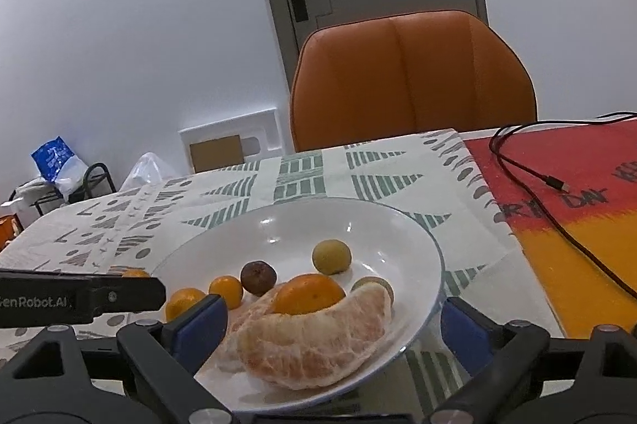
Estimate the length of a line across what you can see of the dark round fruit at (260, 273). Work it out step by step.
Physical size ≈ 2.5 cm
Endpoints: (245, 289), (269, 265)
Apparent size = √((269 - 245)² + (289 - 265)²) = 34 px
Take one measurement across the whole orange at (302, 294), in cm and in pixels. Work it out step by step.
Physical size ≈ 4.0 cm
Endpoints: (272, 303), (338, 285)
Apparent size = √((338 - 272)² + (303 - 285)²) = 68 px
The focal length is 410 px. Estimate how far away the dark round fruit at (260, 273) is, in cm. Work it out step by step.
Distance = focal length × physical size / apparent size = 410 × 2.5 / 34 = 30.1 cm
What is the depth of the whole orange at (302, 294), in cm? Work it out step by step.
Distance = focal length × physical size / apparent size = 410 × 4.0 / 68 = 24.1 cm
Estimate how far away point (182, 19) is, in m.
1.559
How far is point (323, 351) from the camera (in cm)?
20.5
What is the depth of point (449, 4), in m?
1.523
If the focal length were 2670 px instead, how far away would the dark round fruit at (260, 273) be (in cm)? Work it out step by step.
Distance = focal length × physical size / apparent size = 2670 × 2.5 / 34 = 196.3 cm
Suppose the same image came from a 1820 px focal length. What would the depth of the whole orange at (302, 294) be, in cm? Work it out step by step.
Distance = focal length × physical size / apparent size = 1820 × 4.0 / 68 = 107.1 cm
